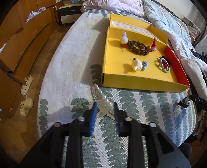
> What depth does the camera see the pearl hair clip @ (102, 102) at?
17.2 cm
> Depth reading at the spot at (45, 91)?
19.6 cm
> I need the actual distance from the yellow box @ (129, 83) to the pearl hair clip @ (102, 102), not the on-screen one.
7.8 cm
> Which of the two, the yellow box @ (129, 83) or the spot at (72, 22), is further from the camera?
The spot at (72, 22)
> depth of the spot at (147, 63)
24.6 cm
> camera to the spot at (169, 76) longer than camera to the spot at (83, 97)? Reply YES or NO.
YES
